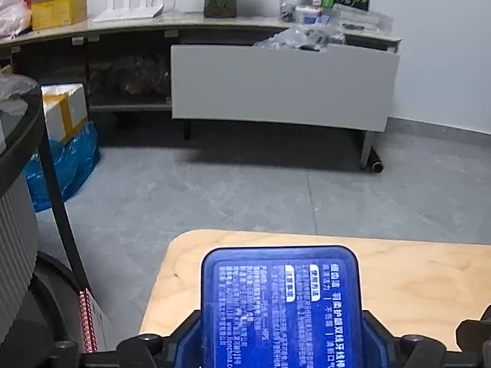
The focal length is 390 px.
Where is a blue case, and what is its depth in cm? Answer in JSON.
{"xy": [282, 355], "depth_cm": 12.4}
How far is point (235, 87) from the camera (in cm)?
95.6
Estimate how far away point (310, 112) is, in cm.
100.5
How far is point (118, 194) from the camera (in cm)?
100.2
